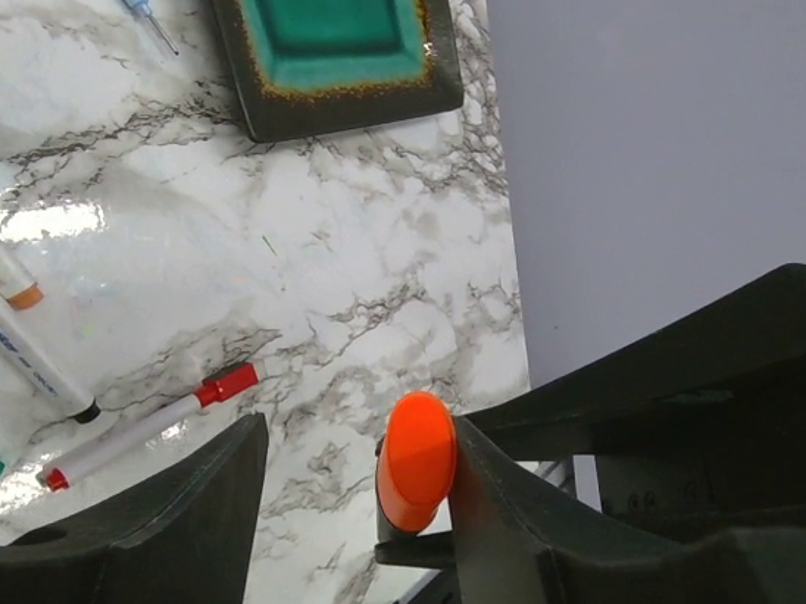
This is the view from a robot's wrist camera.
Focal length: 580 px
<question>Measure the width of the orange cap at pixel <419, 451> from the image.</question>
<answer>17 millimetres</answer>
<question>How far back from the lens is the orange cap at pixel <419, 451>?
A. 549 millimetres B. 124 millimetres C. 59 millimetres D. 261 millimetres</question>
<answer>B</answer>
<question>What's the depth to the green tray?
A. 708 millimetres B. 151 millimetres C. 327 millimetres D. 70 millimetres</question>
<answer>C</answer>
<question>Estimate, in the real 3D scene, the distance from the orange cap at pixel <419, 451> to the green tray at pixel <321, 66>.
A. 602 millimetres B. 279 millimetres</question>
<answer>B</answer>
